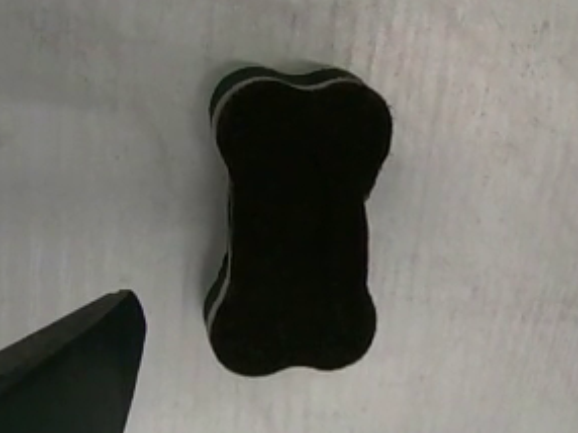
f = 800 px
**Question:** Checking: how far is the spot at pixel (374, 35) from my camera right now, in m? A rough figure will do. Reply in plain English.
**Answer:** The estimated depth of the spot at pixel (374, 35) from the camera is 0.19 m.

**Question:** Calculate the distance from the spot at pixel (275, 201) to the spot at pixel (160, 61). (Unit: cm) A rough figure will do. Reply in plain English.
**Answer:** A straight line from the spot at pixel (275, 201) to the spot at pixel (160, 61) would be 4 cm long.

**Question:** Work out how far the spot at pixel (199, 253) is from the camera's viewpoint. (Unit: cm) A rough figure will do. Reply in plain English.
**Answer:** In camera coordinates, the spot at pixel (199, 253) has a depth of 20 cm.

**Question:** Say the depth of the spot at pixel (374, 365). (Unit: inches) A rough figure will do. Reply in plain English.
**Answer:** From the viewpoint of this photo, the spot at pixel (374, 365) is 9 in away.

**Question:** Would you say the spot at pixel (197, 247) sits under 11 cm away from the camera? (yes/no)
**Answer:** no

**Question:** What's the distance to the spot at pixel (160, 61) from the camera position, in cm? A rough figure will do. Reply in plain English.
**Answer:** The camera is separated from the spot at pixel (160, 61) by 18 cm.

